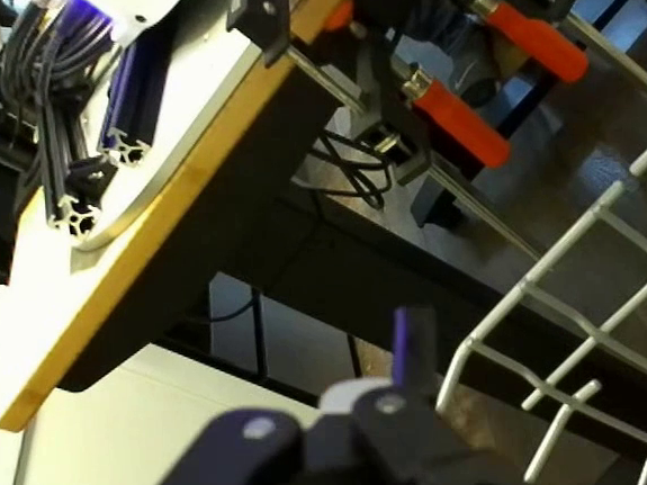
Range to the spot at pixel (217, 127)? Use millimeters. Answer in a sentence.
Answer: Relative to the camera, the spot at pixel (217, 127) sits at a depth of 522 mm.
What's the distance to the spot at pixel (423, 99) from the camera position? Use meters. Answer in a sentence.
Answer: Relative to the camera, the spot at pixel (423, 99) sits at a depth of 0.535 m.
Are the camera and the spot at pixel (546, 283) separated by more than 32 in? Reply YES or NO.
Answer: YES.
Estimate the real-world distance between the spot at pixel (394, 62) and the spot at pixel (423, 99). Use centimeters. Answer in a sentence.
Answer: As the crow flies, the spot at pixel (394, 62) to the spot at pixel (423, 99) is 3.1 cm.
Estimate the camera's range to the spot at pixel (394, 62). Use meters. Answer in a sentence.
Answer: From where the picture was taken, the spot at pixel (394, 62) is about 0.522 m away.
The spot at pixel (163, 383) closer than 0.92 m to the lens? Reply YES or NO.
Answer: NO.
